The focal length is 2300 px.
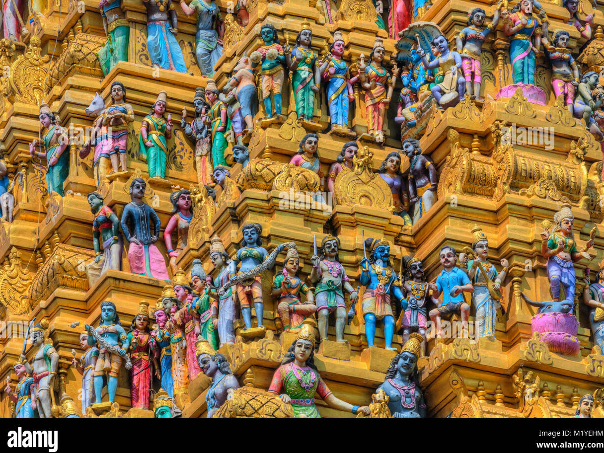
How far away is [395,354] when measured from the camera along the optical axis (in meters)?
34.7

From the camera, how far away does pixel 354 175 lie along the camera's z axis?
36592mm

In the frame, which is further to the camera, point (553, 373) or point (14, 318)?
point (14, 318)

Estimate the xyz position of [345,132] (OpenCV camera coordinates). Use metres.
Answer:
(0.72, -1.54, 37.87)

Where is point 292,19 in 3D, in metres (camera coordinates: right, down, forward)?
(-0.16, -3.49, 38.68)

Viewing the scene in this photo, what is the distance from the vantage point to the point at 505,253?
35.4 m

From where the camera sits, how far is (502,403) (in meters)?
34.1

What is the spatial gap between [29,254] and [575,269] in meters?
11.3

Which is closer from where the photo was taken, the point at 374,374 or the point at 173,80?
the point at 374,374

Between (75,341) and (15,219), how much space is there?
14.9ft

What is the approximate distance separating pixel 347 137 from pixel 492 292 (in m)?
4.57

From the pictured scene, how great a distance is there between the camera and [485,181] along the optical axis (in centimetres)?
3631

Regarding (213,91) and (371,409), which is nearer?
(371,409)

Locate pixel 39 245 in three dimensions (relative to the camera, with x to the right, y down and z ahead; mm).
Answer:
(-4733, 336, 41539)

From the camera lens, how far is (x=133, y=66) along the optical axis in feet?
136

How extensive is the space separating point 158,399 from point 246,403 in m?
3.28

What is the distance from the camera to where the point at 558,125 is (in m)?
36.8

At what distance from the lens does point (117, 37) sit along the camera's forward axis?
42.0 meters

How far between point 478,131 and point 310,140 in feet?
8.87

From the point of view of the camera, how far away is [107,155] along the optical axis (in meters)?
40.5

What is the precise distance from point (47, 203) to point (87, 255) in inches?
88.3
